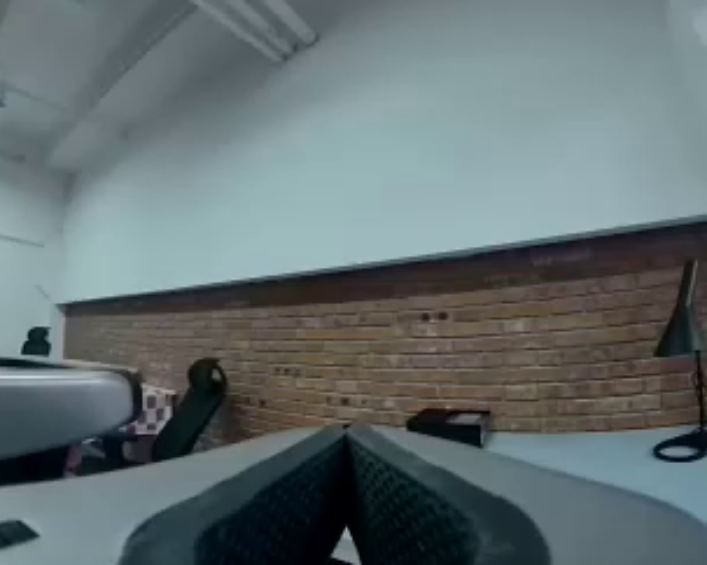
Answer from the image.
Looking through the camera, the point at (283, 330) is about 176 centimeters away.
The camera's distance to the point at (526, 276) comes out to 121 centimeters.
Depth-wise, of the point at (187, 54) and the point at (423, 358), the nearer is the point at (423, 358).
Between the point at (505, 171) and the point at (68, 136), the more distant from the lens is the point at (68, 136).
